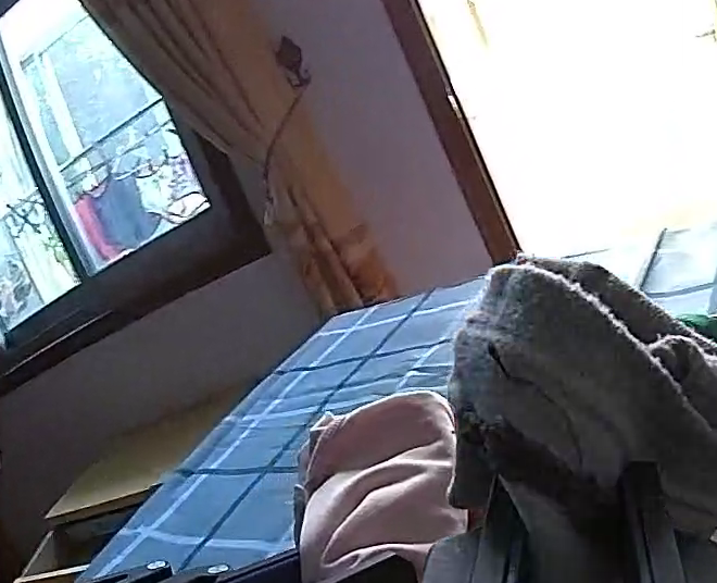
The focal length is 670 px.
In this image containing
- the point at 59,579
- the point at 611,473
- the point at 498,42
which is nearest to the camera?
the point at 611,473

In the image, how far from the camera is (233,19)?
4.744 ft

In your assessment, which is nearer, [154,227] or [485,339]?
[485,339]

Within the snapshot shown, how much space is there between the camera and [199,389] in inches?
72.82

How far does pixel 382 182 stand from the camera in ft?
5.070

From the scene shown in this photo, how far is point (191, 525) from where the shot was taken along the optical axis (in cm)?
61.4

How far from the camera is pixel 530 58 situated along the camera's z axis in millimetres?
2400

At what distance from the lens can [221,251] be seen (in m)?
1.727

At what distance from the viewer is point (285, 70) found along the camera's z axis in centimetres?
149.8

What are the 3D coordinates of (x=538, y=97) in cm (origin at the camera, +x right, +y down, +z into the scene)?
(66.8, -75.9, 245.4)

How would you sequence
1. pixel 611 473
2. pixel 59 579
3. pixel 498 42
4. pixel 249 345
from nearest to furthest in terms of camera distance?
pixel 611 473 → pixel 59 579 → pixel 249 345 → pixel 498 42

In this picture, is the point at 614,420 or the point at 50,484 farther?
the point at 50,484

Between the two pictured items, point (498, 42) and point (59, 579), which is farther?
point (498, 42)

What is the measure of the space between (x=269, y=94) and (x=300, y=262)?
0.388m

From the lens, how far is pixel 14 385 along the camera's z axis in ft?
6.698

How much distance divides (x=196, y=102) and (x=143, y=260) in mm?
542

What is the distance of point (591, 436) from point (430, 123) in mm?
1431

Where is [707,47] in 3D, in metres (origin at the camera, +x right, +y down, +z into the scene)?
(1.459, -1.101, 2.495)

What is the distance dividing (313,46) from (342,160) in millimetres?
277

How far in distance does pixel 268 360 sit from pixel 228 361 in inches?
4.82

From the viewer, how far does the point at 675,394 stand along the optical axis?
0.108m

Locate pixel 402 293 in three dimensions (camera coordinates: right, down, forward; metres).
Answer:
(0.106, 0.004, 1.612)

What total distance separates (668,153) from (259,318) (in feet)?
5.861
